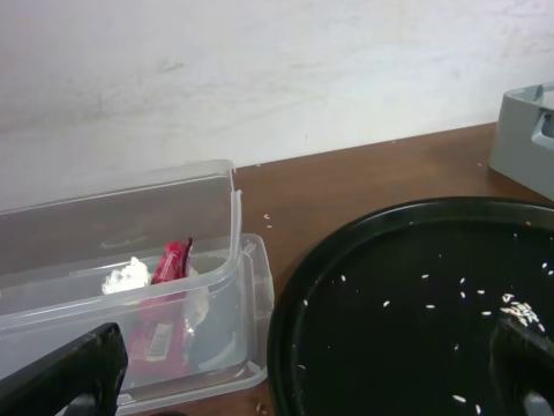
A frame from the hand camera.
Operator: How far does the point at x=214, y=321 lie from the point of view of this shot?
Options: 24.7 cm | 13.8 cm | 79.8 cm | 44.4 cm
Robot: 24.7 cm
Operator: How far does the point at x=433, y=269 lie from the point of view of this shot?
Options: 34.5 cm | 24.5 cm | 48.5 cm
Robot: 34.5 cm
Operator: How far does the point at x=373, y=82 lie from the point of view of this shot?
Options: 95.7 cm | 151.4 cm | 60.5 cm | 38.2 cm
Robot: 60.5 cm
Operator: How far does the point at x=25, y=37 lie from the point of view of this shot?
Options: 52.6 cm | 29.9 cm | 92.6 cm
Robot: 52.6 cm
